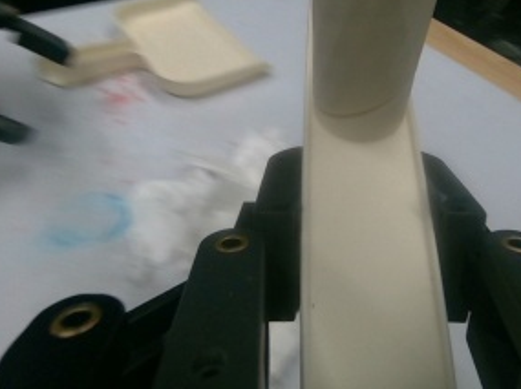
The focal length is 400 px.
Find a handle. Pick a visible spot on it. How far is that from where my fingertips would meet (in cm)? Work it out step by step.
Where the fingertips would meet: at (350, 192), depth ≈ 11.2 cm
Handle: at (97, 61), depth ≈ 35.8 cm
Forward = object depth − fingertip depth = 35.8 − 11.2 = 24.6 cm
Right of the fingertips ≈ -20.9 cm
Down from the fingertips ≈ -10.5 cm
Distance = √(forward² + right² + down²) = √(24.6² + (-20.9)² + (-10.5)²) = 33.9 cm
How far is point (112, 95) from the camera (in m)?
0.350
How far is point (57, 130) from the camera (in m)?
0.316
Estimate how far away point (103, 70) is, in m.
0.364
